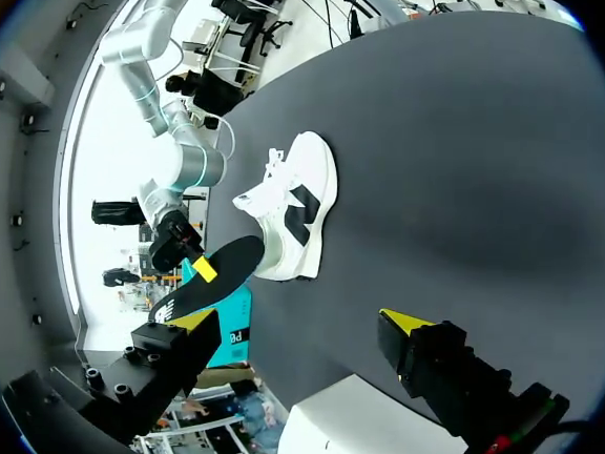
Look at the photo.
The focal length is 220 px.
Question: Who's farther from the camera here, the point at [394, 57] or the point at [173, 273]?
Answer: The point at [173, 273].

Question: Who's farther from the camera here, the point at [465, 165] or the point at [117, 214]?
Answer: The point at [117, 214].

Question: Who's farther from the camera here, the point at [322, 358] or the point at [276, 416]?
Answer: The point at [276, 416].

Question: Measure how far the point at [358, 302] and the point at [465, 165] are from each other. [cm] Round it.
Answer: 27 centimeters.

